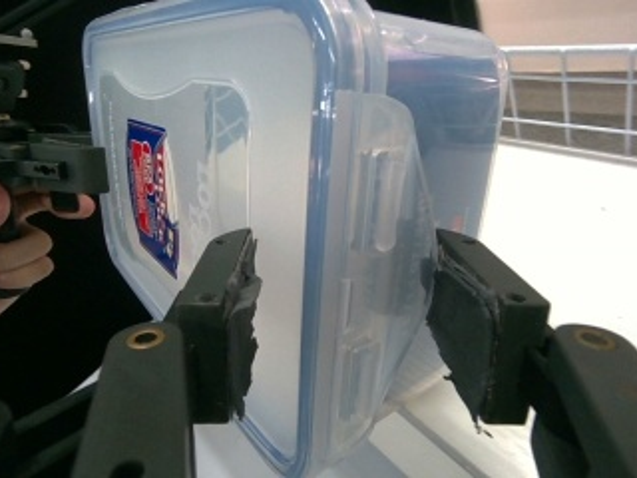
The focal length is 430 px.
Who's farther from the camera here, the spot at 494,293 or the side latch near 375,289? the side latch near 375,289
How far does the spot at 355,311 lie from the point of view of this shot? about 93mm
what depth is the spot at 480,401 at about 75mm
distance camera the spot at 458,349 about 85mm
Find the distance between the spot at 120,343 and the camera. about 64mm
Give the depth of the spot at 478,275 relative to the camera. about 80mm
